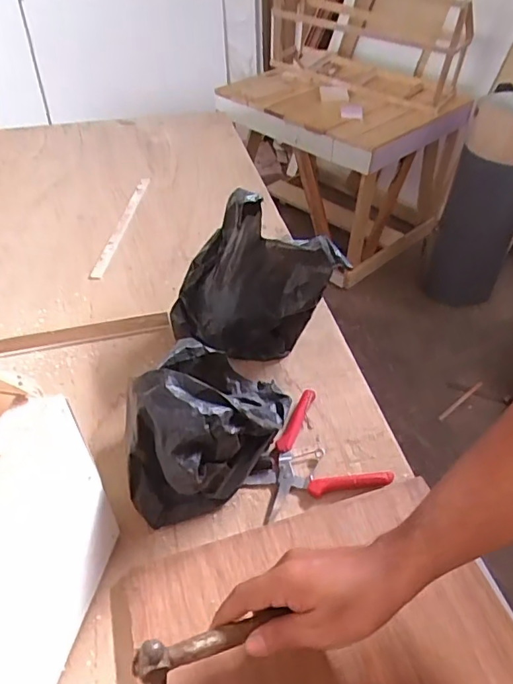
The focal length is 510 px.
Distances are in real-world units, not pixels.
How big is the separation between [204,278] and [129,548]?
0.348 m

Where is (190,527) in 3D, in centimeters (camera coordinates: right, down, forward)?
(-7.1, 20.0, 54.8)

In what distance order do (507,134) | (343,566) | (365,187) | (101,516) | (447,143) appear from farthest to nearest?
(447,143), (365,187), (507,134), (101,516), (343,566)

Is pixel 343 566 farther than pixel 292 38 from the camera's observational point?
No

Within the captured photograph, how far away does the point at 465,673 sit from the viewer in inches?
17.54

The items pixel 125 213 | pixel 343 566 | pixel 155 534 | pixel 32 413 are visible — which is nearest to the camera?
pixel 32 413

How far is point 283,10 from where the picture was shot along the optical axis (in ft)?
5.871

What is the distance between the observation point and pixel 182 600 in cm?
48.4

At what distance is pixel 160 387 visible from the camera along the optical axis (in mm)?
480

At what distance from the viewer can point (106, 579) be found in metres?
0.510

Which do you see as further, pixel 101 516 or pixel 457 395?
pixel 457 395

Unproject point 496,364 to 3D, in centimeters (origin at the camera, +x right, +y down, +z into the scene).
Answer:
(75.4, 7.0, 159.7)

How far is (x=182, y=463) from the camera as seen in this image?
1.564ft

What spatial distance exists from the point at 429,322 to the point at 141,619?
151.2 cm

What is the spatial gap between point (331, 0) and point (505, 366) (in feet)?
5.793

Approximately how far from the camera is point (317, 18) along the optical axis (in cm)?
207.4

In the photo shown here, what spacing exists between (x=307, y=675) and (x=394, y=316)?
57.33 inches

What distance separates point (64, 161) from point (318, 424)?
78.3 centimetres

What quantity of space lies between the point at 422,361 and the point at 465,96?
0.909 meters

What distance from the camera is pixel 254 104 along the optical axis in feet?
5.483

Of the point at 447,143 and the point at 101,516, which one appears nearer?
the point at 101,516

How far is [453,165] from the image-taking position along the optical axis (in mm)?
1866

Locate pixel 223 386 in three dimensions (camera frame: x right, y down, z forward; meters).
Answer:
(-0.041, 0.056, 0.639)
